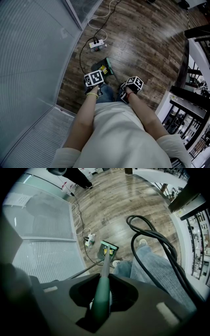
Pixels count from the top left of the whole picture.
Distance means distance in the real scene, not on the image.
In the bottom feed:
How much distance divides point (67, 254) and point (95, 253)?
1.531 feet

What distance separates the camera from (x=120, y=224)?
2.181ft

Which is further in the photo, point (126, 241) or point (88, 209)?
point (88, 209)

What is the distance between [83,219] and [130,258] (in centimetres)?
112.5

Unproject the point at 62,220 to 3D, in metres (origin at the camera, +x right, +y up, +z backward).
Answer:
(-0.887, 0.614, -0.754)

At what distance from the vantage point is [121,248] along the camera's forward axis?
68.9cm

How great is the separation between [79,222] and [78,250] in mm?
628

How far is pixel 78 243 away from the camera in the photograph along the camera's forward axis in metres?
0.969

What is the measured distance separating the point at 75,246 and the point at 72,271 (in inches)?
18.84

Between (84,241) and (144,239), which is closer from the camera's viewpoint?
(144,239)

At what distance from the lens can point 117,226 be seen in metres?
0.680

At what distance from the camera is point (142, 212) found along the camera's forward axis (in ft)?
1.721

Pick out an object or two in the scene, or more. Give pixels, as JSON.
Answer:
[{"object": "black cable", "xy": [155, 234]}, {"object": "green broom handle", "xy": [100, 299]}]

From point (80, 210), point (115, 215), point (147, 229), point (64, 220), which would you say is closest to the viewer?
point (147, 229)

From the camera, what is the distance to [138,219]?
1.861 ft

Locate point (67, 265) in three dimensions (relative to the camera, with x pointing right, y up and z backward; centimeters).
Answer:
(-58.0, -22.8, -64.3)

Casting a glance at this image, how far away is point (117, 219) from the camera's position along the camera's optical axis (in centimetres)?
67.1

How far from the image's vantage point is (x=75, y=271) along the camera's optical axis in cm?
71.9
